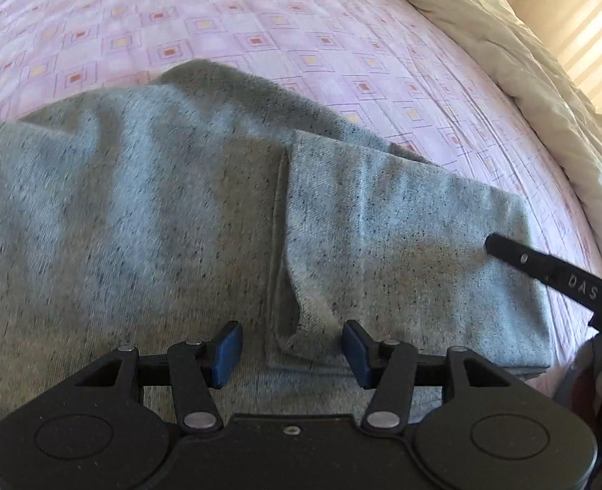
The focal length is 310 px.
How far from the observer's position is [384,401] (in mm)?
65

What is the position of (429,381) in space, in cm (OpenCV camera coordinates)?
(4.3, 4.5, 8.9)

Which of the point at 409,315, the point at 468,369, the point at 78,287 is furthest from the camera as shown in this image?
the point at 409,315

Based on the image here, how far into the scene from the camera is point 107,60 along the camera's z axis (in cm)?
18.1

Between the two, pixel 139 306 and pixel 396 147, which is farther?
pixel 396 147

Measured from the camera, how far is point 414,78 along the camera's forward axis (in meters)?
0.311

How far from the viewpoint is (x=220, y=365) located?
0.302 feet

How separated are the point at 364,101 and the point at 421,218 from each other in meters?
0.127

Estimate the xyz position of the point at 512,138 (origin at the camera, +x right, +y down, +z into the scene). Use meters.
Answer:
(0.317, -0.161, 0.362)

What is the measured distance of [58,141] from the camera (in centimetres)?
12.6

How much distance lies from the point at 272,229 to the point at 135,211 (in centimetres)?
7.1

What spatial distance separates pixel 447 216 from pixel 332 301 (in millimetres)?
115

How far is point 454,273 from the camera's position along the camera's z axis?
0.187m

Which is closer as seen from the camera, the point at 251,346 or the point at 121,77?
the point at 251,346

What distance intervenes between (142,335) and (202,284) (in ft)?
0.122

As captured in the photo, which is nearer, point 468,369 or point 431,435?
point 431,435

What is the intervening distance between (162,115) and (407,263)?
0.171 meters

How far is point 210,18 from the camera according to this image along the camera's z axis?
0.784 feet

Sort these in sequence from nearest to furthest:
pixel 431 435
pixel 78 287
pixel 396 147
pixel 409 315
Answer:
pixel 431 435
pixel 78 287
pixel 409 315
pixel 396 147

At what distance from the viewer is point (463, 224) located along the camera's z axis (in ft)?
0.671

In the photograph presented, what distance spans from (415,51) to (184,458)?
487 mm

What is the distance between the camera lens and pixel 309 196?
161 mm

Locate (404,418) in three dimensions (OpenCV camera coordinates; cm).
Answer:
(2.3, 3.8, 5.8)
